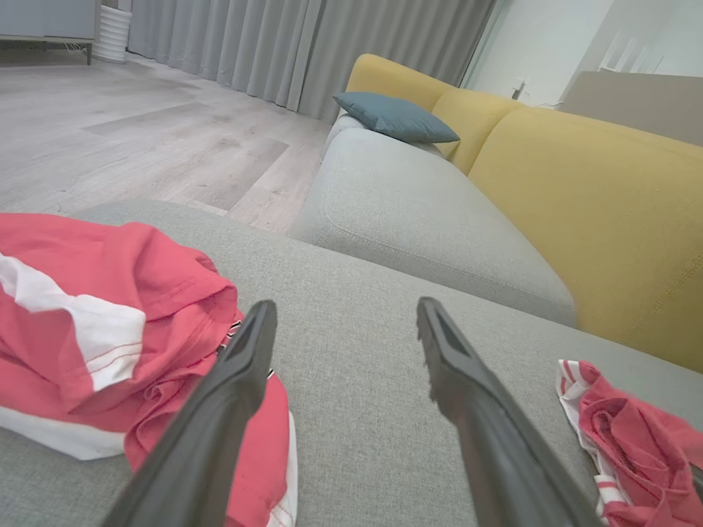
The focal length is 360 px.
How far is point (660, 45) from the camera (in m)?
1.462
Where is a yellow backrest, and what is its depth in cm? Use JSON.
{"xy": [668, 225], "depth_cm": 60.5}
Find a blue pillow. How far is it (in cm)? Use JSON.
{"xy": [391, 116], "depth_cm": 157.4}
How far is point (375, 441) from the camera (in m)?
0.223
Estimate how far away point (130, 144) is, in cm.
145.0
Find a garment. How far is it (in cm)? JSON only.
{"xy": [75, 315], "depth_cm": 16.0}
